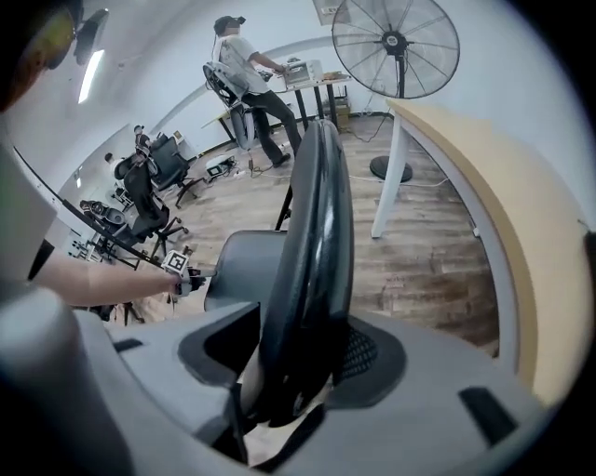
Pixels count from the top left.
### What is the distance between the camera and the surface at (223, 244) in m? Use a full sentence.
Seen from the camera, the surface at (223, 244) lies at a depth of 1.21m.

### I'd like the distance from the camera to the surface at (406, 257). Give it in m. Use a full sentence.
The camera sees the surface at (406, 257) at a depth of 0.73m.

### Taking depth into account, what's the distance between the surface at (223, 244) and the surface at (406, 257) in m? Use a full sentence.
The vector from the surface at (223, 244) to the surface at (406, 257) has a length of 1.42m.

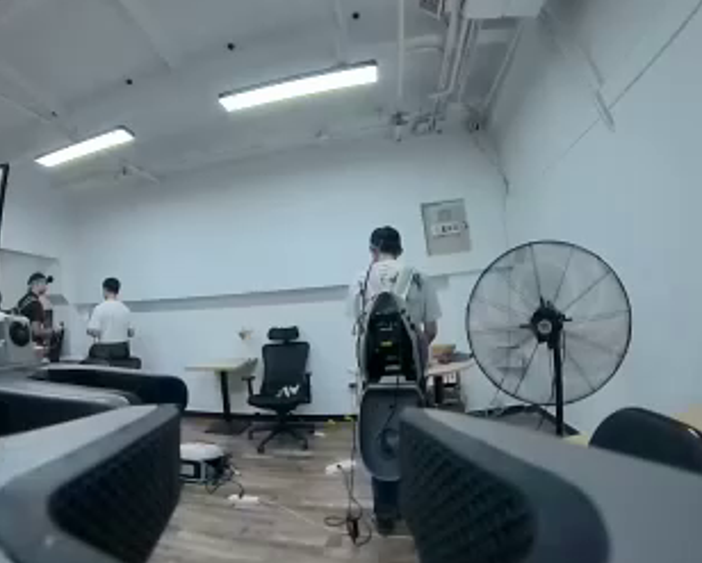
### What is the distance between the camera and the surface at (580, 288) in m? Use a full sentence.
Seen from the camera, the surface at (580, 288) lies at a depth of 1.53m.

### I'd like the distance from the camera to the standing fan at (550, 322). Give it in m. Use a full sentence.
The camera sees the standing fan at (550, 322) at a depth of 1.57m.

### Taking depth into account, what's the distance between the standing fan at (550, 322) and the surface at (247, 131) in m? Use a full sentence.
The vector from the standing fan at (550, 322) to the surface at (247, 131) has a length of 3.37m.

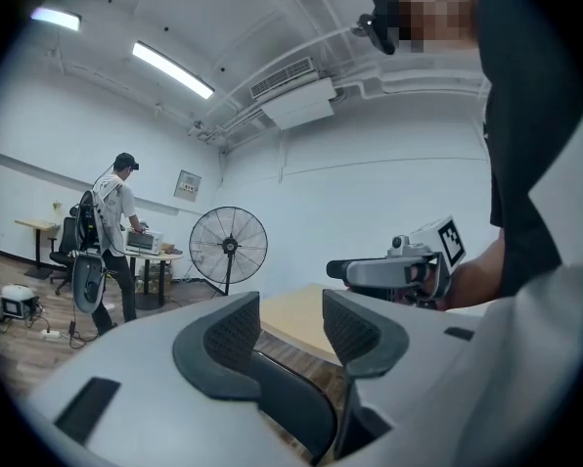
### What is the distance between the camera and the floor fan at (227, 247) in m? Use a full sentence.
Seen from the camera, the floor fan at (227, 247) lies at a depth of 1.38m.

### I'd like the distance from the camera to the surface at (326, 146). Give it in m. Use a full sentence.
The camera sees the surface at (326, 146) at a depth of 1.82m.

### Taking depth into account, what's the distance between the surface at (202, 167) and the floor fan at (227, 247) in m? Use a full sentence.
The vector from the surface at (202, 167) to the floor fan at (227, 247) has a length of 2.49m.

